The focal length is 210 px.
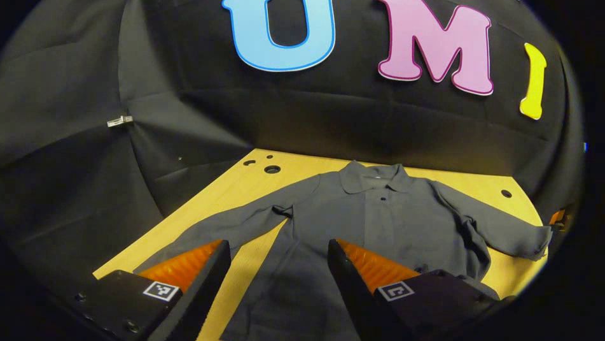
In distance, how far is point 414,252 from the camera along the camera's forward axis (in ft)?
1.068

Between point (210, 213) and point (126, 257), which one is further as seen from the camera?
point (210, 213)

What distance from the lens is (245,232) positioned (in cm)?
37.9

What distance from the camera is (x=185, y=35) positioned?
459mm

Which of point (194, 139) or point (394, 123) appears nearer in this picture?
point (394, 123)

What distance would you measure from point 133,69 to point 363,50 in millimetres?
788

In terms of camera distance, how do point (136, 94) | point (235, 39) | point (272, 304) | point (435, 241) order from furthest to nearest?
1. point (136, 94)
2. point (235, 39)
3. point (435, 241)
4. point (272, 304)

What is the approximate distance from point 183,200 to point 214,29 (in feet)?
2.495

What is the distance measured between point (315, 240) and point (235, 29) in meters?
0.646

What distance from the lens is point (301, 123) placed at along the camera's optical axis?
0.626m

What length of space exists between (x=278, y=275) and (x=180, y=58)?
79.3 centimetres

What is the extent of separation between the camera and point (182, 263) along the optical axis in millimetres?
105

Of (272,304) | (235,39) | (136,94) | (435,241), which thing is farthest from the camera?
(136,94)

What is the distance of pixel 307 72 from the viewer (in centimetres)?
49.0

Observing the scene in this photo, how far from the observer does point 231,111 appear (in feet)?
2.141

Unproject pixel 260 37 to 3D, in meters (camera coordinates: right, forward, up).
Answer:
(-0.105, 0.437, 0.411)

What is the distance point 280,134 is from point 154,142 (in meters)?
0.500

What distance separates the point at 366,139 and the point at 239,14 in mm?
572

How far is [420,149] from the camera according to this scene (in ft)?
1.856

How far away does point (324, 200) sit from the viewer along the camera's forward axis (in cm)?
48.4

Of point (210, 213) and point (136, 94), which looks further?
point (136, 94)

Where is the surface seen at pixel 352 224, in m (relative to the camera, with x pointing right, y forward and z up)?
(0.107, 0.408, -0.130)

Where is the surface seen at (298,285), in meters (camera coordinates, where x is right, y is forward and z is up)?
(-0.001, 0.282, -0.210)
